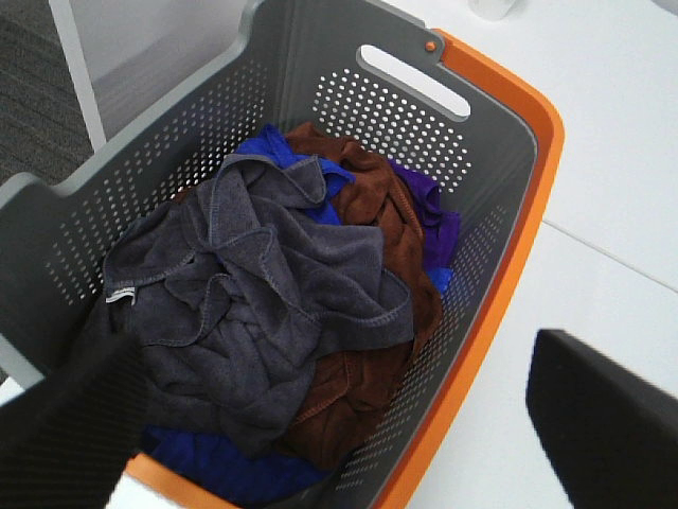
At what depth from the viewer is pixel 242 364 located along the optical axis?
37.4cm

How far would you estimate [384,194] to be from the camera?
480 mm

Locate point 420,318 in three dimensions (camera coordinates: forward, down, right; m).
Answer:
(0.418, 0.070, 0.067)

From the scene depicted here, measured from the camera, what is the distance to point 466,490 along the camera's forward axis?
0.44m

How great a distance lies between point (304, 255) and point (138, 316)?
13.5 centimetres

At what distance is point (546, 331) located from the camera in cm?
11.6

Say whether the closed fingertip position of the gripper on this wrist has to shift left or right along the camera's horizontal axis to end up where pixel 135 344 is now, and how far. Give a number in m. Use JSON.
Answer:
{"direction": "left", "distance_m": 0.044}

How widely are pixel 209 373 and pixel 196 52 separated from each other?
345 mm

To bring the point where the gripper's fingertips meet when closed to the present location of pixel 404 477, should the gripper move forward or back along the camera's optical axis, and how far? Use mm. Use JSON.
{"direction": "forward", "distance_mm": 129}

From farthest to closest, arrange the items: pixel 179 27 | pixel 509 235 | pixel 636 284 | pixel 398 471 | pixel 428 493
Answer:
pixel 636 284
pixel 179 27
pixel 428 493
pixel 509 235
pixel 398 471

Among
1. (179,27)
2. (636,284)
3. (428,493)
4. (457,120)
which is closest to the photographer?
(428,493)

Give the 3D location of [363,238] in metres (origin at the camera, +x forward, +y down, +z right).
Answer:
(0.423, 0.005, 0.022)

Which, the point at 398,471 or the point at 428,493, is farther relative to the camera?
the point at 428,493

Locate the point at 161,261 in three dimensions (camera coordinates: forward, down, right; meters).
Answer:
(0.422, 0.024, -0.141)

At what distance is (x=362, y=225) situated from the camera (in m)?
0.43

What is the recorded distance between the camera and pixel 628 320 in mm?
560

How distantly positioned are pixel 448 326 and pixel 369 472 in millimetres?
123

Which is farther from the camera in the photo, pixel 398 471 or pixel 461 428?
pixel 461 428

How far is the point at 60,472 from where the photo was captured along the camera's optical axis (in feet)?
0.28

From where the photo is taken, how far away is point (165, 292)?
41.1 cm

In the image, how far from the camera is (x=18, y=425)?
79mm

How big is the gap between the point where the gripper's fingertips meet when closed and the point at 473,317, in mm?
229

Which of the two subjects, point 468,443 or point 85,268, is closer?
point 85,268

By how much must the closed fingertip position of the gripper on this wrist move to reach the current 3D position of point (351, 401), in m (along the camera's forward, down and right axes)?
(0.264, 0.093, 0.011)

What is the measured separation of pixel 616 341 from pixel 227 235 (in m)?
0.41

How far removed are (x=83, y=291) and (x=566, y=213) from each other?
51.6 centimetres

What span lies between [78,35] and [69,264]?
0.614 ft
